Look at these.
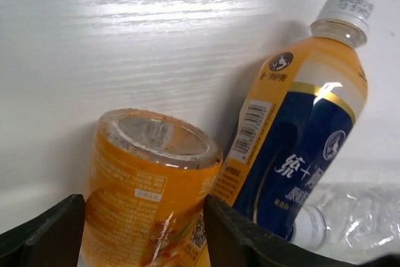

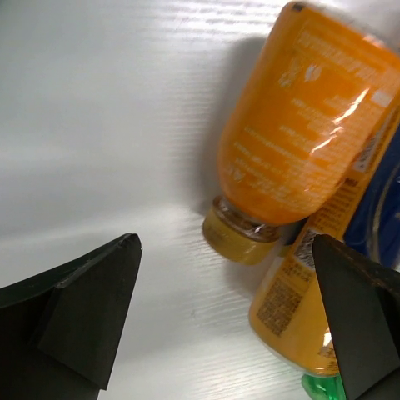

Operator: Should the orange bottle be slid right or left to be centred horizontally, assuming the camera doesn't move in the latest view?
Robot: left
